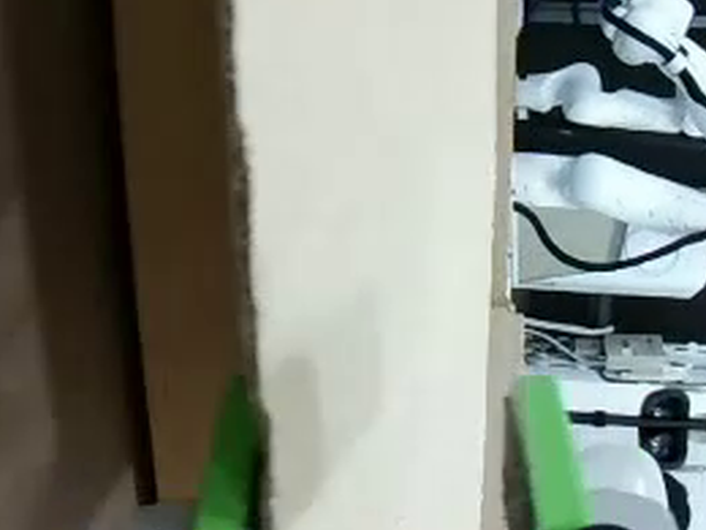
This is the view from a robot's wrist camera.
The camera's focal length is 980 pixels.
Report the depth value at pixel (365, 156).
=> Approx. 155 millimetres.
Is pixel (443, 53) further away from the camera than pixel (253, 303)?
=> Yep.
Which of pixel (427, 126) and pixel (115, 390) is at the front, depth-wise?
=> Pixel (427, 126).
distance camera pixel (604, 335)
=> Approx. 5609 millimetres.
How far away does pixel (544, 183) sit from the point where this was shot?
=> Approx. 2083 millimetres.
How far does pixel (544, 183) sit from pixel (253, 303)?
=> Approx. 2010 millimetres.
